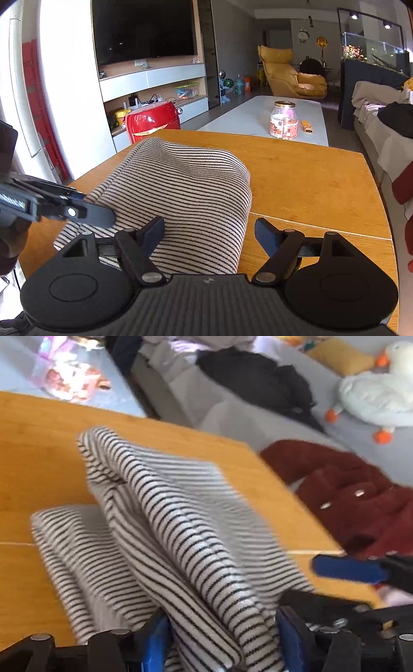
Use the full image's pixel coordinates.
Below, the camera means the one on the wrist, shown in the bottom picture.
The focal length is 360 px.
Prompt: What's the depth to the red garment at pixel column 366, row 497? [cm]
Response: I'd say 87.0 cm.

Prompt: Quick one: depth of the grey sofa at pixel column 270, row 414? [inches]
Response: Its depth is about 54.7 in.

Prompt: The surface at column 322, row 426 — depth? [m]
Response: Its depth is about 1.581 m.

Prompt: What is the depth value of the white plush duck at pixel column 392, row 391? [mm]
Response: Depth: 1466 mm.

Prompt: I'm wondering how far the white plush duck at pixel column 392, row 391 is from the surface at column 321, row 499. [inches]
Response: ~38.0 in

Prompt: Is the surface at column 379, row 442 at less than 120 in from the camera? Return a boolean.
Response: true

